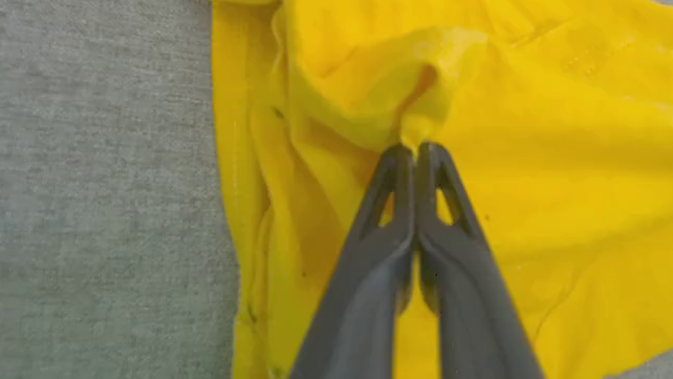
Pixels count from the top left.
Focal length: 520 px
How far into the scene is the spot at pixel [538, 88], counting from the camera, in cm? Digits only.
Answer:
12.9
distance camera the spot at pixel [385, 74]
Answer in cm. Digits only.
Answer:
10.9
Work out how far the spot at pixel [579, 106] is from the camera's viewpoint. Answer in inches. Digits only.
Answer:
5.2
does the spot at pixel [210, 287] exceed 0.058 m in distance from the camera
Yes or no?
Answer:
yes
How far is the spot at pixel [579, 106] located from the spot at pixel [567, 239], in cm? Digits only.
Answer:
3.8
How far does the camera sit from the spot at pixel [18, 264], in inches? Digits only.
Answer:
4.6
